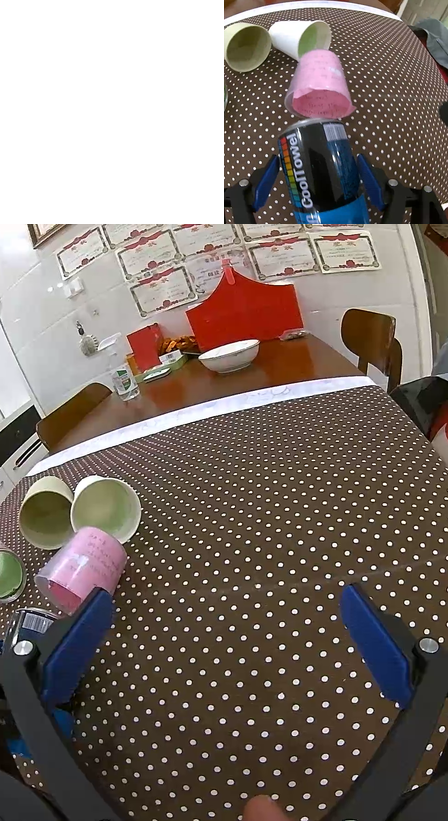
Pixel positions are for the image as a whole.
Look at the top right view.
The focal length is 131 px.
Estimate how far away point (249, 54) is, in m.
0.194
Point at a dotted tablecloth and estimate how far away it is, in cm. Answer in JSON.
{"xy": [391, 107], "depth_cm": 17.8}
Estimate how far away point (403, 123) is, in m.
0.170
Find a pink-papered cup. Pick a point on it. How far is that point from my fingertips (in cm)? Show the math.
Where the fingertips would meet: pixel (317, 156), depth ≈ 13.1 cm
Pink-papered cup: pixel (319, 86), depth ≈ 11.4 cm
Forward = object depth - fingertip depth = 11.4 - 13.1 = -1.7 cm
Right of the fingertips ≈ 0.2 cm
Down from the fingertips ≈ -6.7 cm
Total distance = √(forward² + right² + down²) = √((-1.7)² + 0.2² + (-6.7)²) = 6.9 cm
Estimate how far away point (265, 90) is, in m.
0.181
